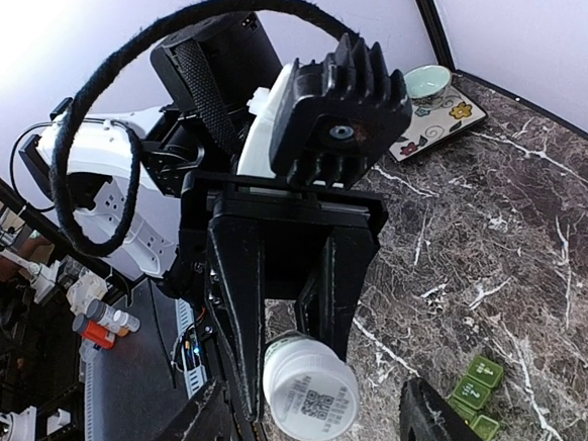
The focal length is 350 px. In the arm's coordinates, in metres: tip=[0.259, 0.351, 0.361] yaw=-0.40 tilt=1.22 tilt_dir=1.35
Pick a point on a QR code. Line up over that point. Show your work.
QR code: pixel (317, 406)
Spot straight below the gripper: (315, 396)
Gap right in the picture ≈ 0.002 m
Gap up in the picture ≈ -0.003 m
Picture right, in the arm's axes = (cos(yaw), sin(yaw)) = (cos(-0.40), sin(-0.40)) = (0.921, -0.389)
Picture up, in the arm's axes = (-sin(yaw), cos(yaw)) = (0.389, 0.921)
Move = gap right · picture right + gap up · picture up = 0.002 · (0.921, -0.389) + (-0.003) · (0.389, 0.921) = (0.001, -0.004) m
Goal = tip + move = (0.259, 0.351) + (0.001, -0.004) = (0.260, 0.347) m
Length of the move = √(0.001² + (-0.004)²) = 0.004 m
Already lined up (within 0.02 m)? 0.004 < 0.02, so yes
